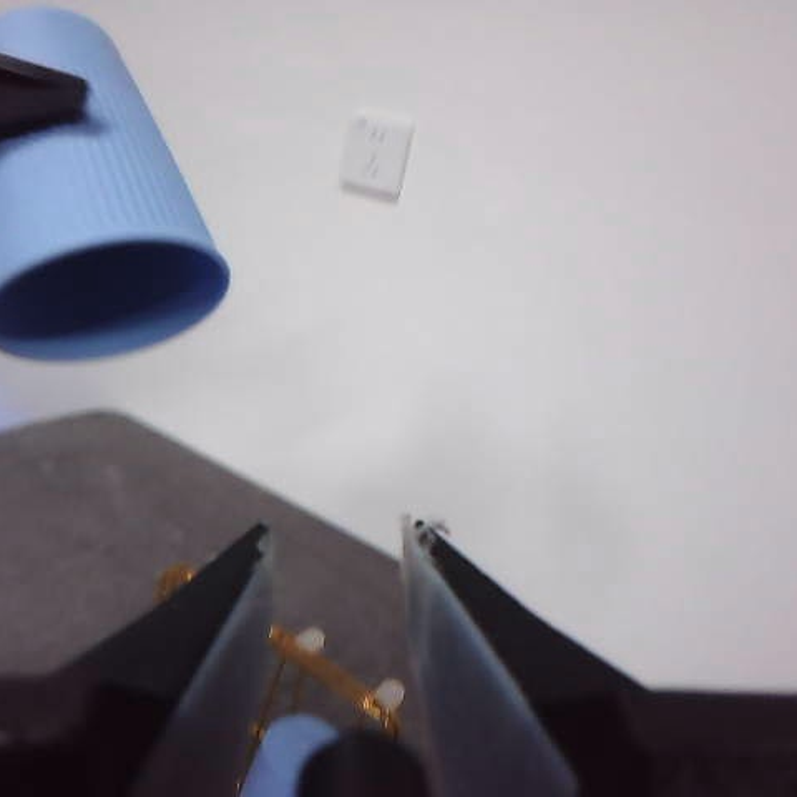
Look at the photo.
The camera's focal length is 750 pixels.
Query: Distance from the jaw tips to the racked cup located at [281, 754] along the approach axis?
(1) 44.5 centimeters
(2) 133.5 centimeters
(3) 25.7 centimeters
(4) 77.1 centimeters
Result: (3)
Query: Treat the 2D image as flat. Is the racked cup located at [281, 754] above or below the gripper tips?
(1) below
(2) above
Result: (1)
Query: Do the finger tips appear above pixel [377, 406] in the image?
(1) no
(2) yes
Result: (1)
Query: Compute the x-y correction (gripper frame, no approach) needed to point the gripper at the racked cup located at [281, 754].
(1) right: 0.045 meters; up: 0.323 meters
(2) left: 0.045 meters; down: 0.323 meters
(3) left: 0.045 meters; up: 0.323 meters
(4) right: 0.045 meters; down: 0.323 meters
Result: (2)
